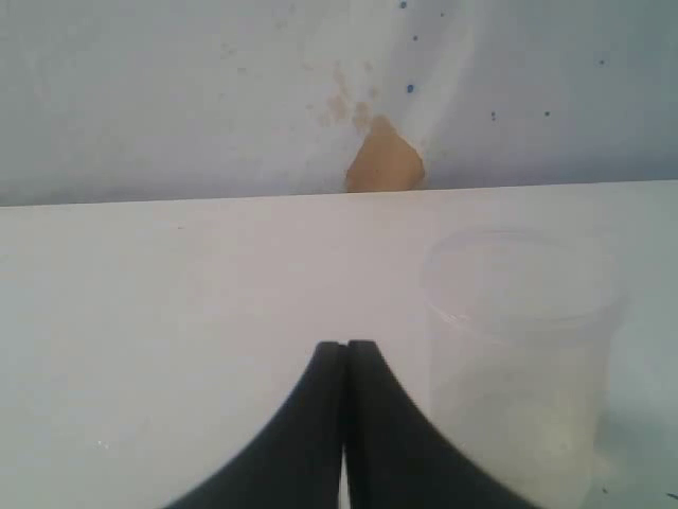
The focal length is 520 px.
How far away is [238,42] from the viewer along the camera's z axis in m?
0.608

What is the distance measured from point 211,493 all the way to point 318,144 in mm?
639

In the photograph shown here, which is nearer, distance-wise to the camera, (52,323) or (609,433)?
(609,433)

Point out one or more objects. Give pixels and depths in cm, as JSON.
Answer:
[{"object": "frosted plastic cup", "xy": [519, 360], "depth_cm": 24.2}]

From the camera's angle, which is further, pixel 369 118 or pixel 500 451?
pixel 369 118

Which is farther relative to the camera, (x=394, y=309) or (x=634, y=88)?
(x=634, y=88)

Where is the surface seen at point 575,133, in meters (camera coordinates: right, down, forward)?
(0.314, -0.129, 0.692)

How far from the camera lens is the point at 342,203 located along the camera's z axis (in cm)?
66.7

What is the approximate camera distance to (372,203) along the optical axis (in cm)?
66.2

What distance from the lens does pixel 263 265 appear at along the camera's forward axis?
0.533 metres

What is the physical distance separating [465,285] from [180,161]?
1.697ft

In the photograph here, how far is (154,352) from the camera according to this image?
41.7 centimetres

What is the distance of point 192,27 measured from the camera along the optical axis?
596 mm

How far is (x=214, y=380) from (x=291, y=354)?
0.197 feet

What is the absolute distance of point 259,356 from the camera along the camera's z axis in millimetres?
405

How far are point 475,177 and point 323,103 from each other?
9.29 inches

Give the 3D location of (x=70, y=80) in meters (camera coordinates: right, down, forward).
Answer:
(-0.316, -0.179, 0.624)

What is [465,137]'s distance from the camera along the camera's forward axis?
0.690m
